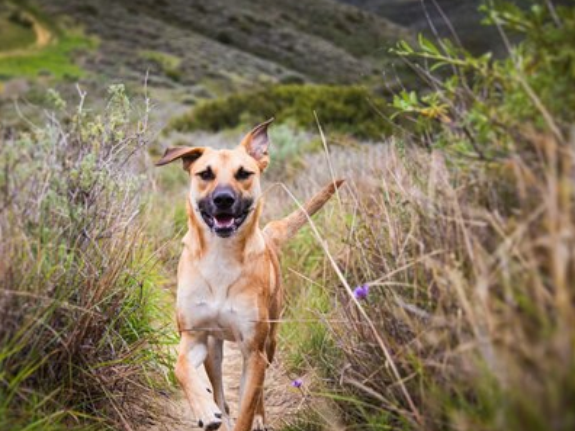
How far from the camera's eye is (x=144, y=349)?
15.1ft

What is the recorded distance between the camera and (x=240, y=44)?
4606 centimetres

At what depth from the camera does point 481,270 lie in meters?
2.47

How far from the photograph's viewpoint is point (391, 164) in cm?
449

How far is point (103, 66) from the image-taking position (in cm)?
3261

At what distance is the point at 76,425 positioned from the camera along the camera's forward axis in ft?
12.0

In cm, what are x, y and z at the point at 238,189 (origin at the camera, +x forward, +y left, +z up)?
(454, 31, 17)

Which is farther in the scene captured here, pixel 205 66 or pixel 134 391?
pixel 205 66

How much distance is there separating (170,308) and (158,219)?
1.60 m

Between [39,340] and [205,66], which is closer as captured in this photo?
[39,340]

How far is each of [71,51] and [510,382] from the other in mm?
36292

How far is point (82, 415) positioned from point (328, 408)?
1351 mm

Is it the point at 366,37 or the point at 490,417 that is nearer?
the point at 490,417

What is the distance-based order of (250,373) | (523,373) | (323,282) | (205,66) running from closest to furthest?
(523,373), (250,373), (323,282), (205,66)

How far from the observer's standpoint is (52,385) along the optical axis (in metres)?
3.59

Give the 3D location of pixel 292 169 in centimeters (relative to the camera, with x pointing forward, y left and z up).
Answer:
(1014, -7, 66)

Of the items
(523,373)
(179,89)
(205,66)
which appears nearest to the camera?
(523,373)

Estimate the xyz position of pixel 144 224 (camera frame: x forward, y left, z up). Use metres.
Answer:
(5.11, 1.04, -0.06)

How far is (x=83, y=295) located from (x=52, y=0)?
4539cm

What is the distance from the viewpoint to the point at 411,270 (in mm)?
3411

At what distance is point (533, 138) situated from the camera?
2362 mm

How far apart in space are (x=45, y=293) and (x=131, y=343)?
127cm

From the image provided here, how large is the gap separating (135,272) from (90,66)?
29.7m
